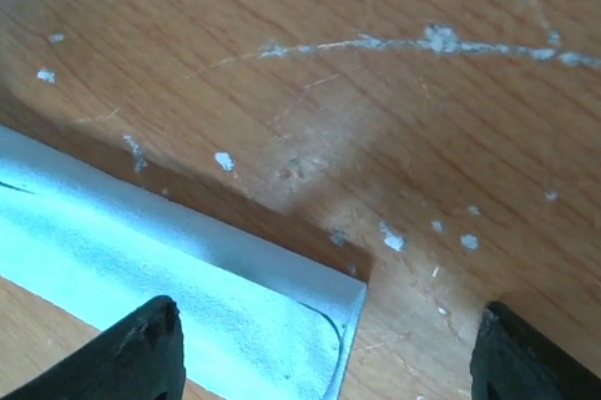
the pale blue soft cloth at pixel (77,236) lateral offset from the fingertips: 0.07 metres left.
forward gap from the jaw tips along the gripper's axis to the pale blue soft cloth: 0.03 metres.
